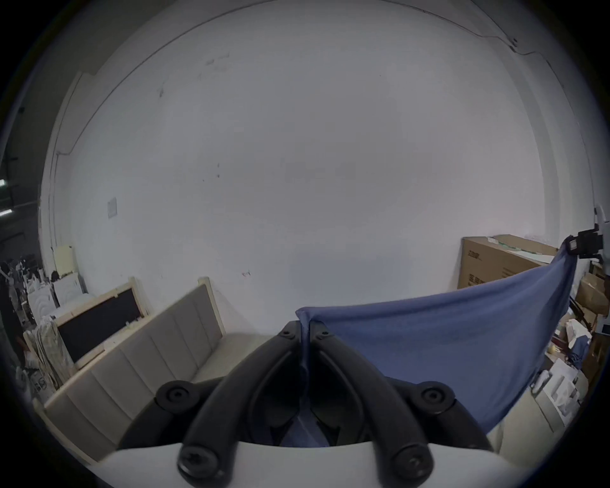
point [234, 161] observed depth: 844 mm
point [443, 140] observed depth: 692 mm
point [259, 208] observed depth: 882 mm
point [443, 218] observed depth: 787 mm
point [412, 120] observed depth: 698 mm
